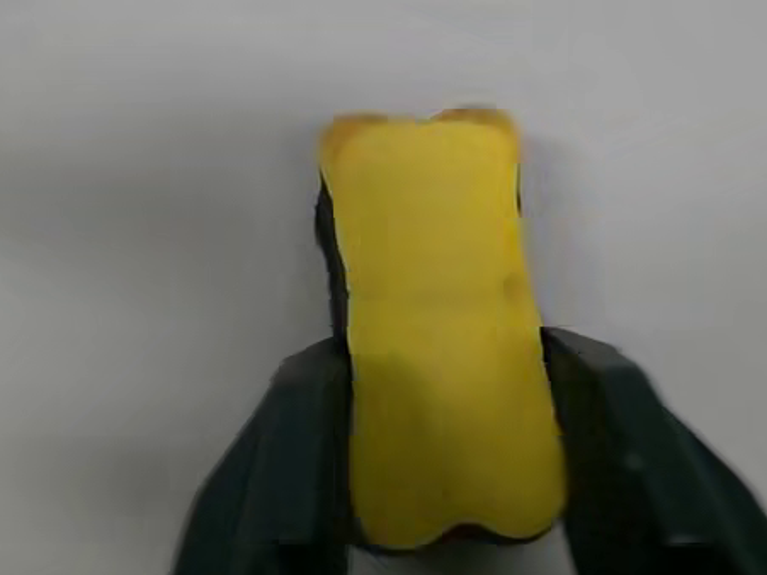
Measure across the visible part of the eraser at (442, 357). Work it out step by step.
Real span ~ 6.1 cm
Edge pixels: (413, 119), (463, 527)
Span in the image = sqrt((463 - 413)**2 + (527 - 119)**2) = 411 px
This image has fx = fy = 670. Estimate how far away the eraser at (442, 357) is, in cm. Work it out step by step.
Depth = focal length * real span / span in the image = 670 * 6.1 / 411 = 9.9 cm
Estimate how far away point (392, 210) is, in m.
0.10
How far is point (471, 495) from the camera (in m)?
0.09
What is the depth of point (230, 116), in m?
0.13
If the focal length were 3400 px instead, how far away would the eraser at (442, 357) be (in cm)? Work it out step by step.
Depth = focal length * real span / span in the image = 3400 * 6.1 / 411 = 50.5 cm
